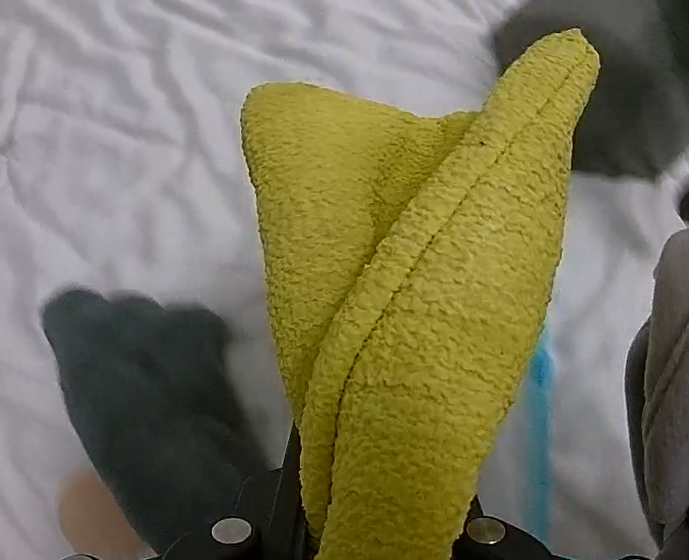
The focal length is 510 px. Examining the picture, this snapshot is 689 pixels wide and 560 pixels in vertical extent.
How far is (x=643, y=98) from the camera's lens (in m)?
0.199

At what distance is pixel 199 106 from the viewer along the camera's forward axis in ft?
0.871

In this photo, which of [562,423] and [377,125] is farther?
[562,423]

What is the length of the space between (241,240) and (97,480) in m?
0.137

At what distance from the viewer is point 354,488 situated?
6.8 cm

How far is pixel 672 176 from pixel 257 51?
256 mm

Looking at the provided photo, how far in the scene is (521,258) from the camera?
0.074 metres

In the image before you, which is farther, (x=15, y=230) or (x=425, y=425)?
(x=15, y=230)

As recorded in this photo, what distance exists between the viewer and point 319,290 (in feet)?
0.307

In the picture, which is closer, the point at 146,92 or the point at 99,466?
the point at 99,466

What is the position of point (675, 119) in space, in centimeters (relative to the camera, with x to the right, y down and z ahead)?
(15.5, -7.8, 19.5)

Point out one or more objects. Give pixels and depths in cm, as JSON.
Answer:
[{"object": "yellow terry sock", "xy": [416, 342], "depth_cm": 7.0}, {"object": "dark teal sock", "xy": [150, 383], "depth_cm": 18.9}]

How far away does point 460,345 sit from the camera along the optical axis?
70mm

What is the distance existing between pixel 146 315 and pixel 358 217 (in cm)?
13.8

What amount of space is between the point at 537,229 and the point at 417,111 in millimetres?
205

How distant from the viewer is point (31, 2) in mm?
300

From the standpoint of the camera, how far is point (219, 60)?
0.275 m

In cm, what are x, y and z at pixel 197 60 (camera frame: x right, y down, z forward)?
(-8.8, -13.2, 27.6)
